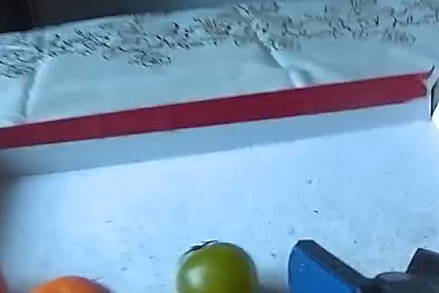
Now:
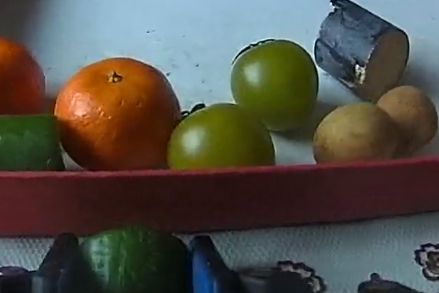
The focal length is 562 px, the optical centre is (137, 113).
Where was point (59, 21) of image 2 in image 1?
[27, 210]
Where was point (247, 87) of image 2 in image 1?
[190, 290]
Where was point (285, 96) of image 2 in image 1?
out of view
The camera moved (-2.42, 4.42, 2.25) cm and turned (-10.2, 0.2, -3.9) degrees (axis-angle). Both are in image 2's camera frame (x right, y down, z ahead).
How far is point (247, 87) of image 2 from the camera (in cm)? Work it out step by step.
Same point in image 1: (190, 290)
Lens distortion: too large to triangulate
Depth ≈ 20.9 cm
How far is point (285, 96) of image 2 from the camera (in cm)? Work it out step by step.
Same point in image 1: out of view, so can't triangulate
Depth ≈ 20.4 cm
